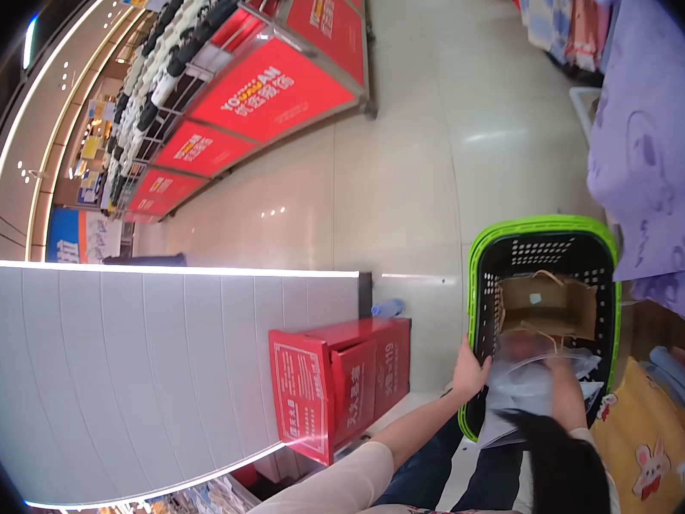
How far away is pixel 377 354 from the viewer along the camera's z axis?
780 mm

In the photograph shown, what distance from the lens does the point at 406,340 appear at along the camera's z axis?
0.99m

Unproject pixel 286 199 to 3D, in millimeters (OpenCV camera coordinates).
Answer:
(-331, -342, 1518)

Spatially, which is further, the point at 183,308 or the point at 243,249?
the point at 243,249

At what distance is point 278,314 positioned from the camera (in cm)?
72.5

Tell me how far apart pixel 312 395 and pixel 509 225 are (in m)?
0.62

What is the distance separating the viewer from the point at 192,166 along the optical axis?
169.7cm

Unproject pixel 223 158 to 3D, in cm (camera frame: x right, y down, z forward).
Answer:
(-84.8, -70.5, 164.8)

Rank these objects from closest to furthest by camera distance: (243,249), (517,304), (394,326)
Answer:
(517,304), (394,326), (243,249)

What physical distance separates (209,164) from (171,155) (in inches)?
12.36

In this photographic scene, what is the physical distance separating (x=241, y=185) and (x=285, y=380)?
1.62 meters

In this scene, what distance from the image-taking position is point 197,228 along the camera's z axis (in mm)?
2343

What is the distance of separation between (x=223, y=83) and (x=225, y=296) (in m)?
0.96

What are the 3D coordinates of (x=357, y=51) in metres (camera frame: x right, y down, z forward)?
(0.064, -1.049, 1.035)

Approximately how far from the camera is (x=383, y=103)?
119.8 cm

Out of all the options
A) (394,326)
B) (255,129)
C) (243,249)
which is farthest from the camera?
(243,249)

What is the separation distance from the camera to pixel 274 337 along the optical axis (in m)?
0.67

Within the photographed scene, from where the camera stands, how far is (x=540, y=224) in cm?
42.5

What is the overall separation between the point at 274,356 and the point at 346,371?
20.3cm

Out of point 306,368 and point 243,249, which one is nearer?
point 306,368

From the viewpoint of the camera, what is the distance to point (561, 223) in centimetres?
39.9

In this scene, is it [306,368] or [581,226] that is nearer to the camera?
[581,226]

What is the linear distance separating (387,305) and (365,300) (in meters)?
0.13
